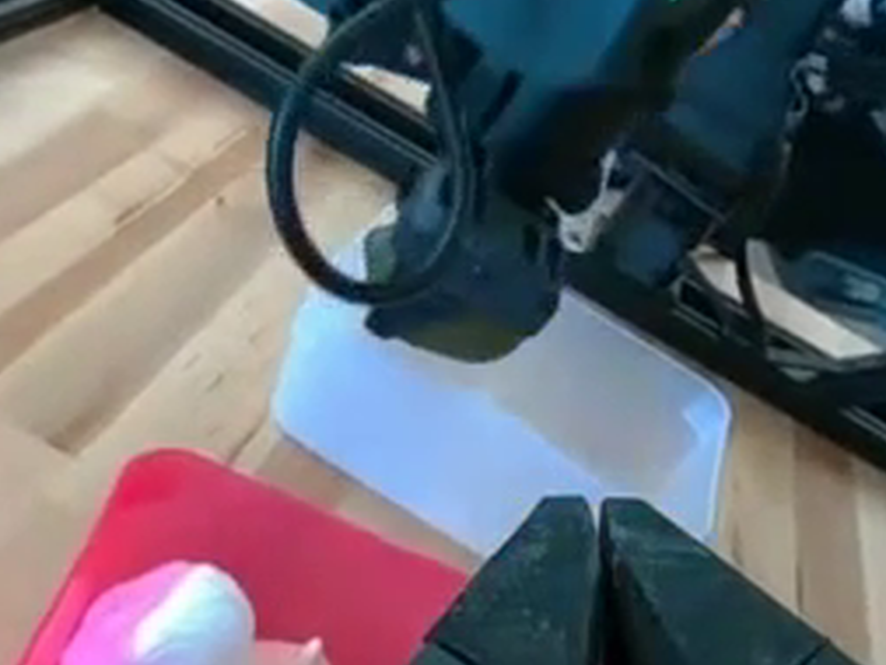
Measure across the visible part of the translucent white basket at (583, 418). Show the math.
True span ≈ 20.4 cm
Edges: (278, 421), (726, 428)
Span in the image = √((726 − 278)² + (428 − 421)²) = 448 px
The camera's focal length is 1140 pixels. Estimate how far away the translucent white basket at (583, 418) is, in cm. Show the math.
Distance from the camera = focal length × true span / span in the image = 1140 × 20.4 / 448 = 51.9 cm
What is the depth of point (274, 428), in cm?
47.2
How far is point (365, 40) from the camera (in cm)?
36.7
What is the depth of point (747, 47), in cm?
60.1
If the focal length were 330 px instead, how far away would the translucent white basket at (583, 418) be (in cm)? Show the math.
Distance from the camera = focal length × true span / span in the image = 330 × 20.4 / 448 = 15.0 cm
